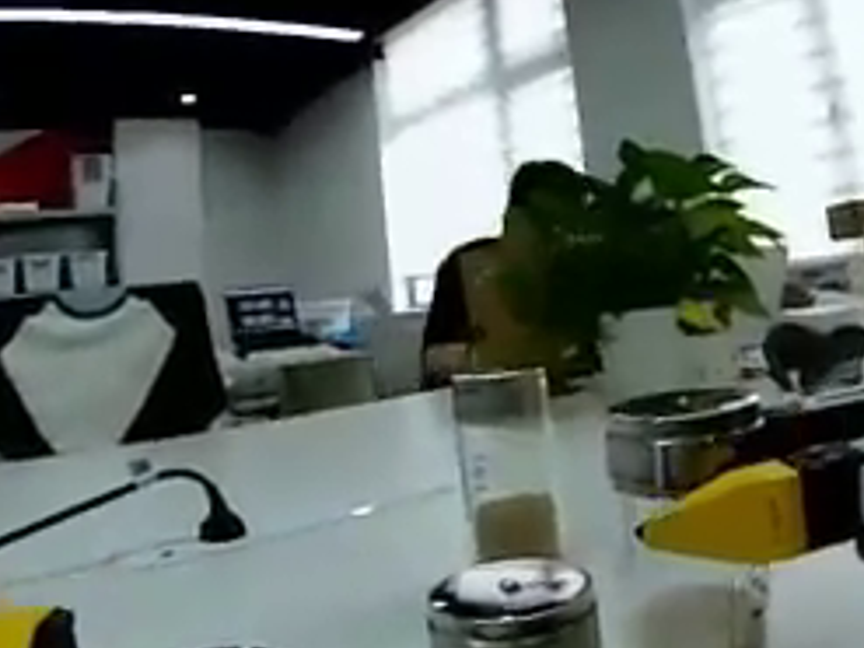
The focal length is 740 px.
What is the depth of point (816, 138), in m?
2.41
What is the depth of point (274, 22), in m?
3.77
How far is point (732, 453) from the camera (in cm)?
22.7
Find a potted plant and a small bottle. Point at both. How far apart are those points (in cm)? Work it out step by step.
Potted plant: at (627, 264), depth ~ 98.4 cm
Small bottle: at (512, 621), depth ~ 16.7 cm
Offset in the image plane ~ 22.2 cm
Depth offset = 98.4 - 16.7 = 81.7 cm
Distance = sqrt(offset in the image plane**2 + depth offset**2) = sqrt(22.2**2 + 81.7**2) = 84.7 cm
